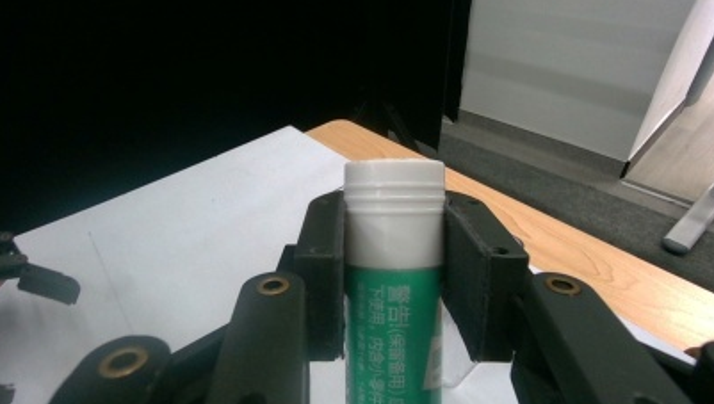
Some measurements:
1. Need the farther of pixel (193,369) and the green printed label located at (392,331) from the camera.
The green printed label located at (392,331)
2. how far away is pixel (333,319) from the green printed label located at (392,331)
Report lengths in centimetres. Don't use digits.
Two centimetres
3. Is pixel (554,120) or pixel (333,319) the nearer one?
Pixel (333,319)
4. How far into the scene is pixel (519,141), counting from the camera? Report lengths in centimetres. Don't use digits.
One hundred seventy-nine centimetres
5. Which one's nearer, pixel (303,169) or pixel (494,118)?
Pixel (303,169)
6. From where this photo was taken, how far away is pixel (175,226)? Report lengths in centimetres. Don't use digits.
Forty-two centimetres
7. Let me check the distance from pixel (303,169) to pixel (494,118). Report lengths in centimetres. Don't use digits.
One hundred fifty-eight centimetres
